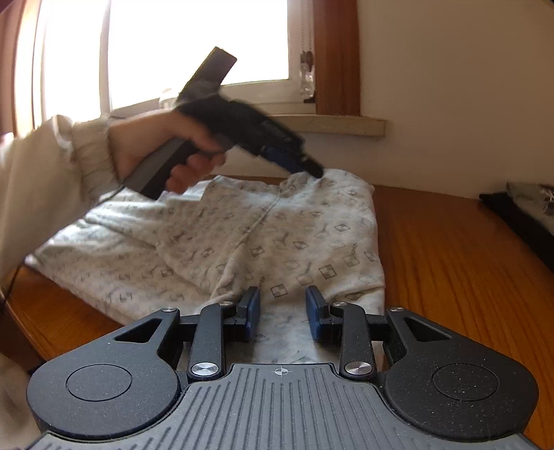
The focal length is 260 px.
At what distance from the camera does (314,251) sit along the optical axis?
0.18 meters

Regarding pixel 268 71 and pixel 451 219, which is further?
pixel 268 71

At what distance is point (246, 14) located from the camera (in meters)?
0.45

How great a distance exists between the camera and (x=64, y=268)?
0.603ft

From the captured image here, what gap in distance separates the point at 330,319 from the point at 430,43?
433 millimetres

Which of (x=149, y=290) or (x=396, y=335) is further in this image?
(x=149, y=290)

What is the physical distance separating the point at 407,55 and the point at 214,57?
287 millimetres

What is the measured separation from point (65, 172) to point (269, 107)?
406 mm

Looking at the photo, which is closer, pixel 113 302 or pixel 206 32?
pixel 113 302

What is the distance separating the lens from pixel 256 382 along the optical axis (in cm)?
5.2

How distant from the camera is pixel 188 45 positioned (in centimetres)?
51.7

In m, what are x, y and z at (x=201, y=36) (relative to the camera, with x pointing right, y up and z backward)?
(-0.185, 0.462, -0.498)

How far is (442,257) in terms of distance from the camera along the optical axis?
0.22m

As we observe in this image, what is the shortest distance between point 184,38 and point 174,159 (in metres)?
0.52

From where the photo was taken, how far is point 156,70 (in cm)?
56.8

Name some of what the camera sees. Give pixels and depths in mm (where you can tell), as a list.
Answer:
- wooden table [451,263]: 210 mm
- patterned garment [263,242]

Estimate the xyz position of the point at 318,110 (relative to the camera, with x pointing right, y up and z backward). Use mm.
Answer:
(67, 188, -396)

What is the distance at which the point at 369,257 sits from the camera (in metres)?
0.17
